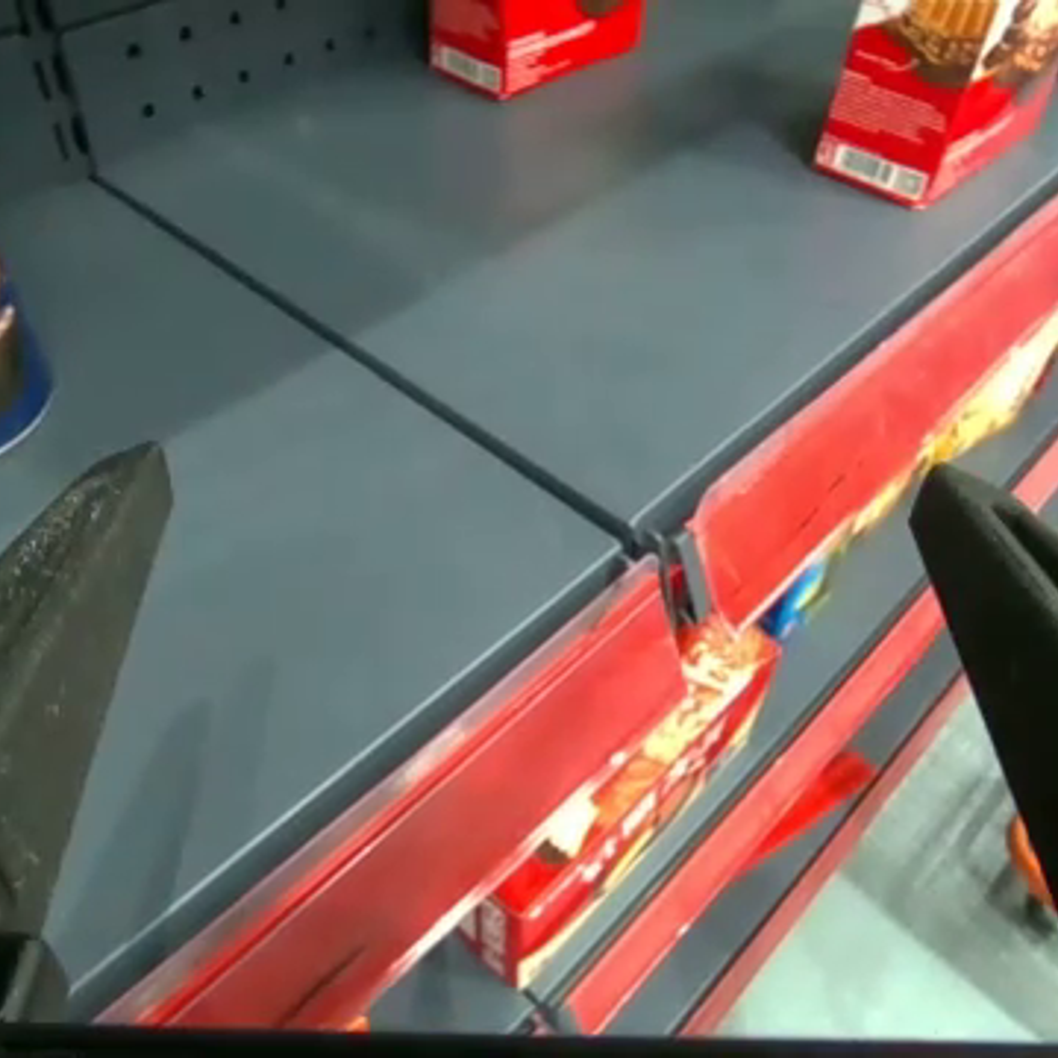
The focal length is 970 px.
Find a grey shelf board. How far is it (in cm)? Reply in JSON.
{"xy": [377, 568], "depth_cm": 25.6}
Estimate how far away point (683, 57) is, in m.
0.46
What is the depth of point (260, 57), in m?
0.43
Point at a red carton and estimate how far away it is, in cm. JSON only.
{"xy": [480, 57], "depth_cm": 44.3}
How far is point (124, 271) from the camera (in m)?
0.35
